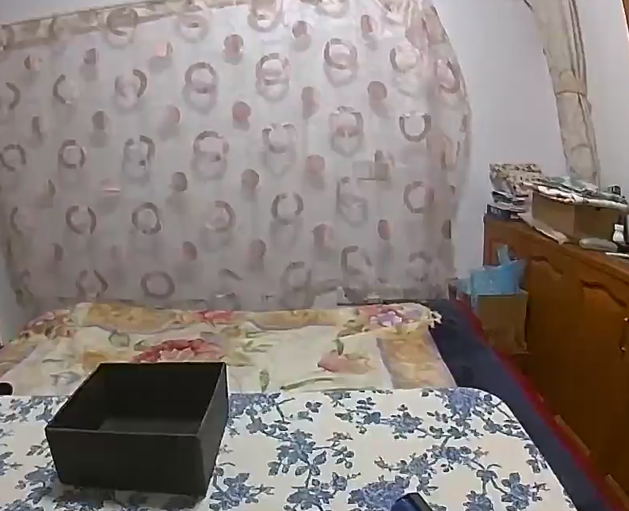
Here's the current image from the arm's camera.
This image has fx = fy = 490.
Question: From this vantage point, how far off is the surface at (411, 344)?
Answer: It's 4.4 feet away.

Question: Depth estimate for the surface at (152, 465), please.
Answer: 1.1 feet.

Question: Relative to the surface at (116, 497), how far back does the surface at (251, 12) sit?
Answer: 5.7 feet, approximately.

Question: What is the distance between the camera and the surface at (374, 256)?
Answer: The camera is 7.6 feet from the surface at (374, 256).

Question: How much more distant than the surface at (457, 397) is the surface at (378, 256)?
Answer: 6.0 feet behind.

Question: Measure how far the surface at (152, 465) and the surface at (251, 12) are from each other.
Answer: Somewhere around 7.1 feet.

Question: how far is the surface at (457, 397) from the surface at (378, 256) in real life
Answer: Around 6.0 feet, point to point.

